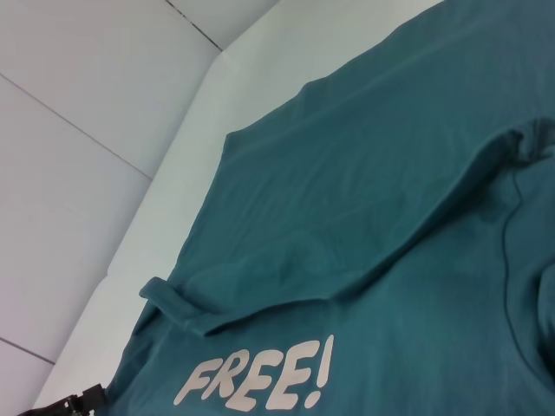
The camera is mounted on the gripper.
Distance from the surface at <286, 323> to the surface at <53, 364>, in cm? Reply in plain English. From the surface at <53, 364> to the surface at <286, 323> it is 59.3 centimeters.
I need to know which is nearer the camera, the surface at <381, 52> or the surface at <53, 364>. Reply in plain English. From the camera's viewpoint, the closer of the surface at <381, 52> and the surface at <53, 364> is the surface at <381, 52>.
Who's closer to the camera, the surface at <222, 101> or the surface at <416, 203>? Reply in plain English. Between the surface at <222, 101> and the surface at <416, 203>, the one that comes first in depth is the surface at <416, 203>.
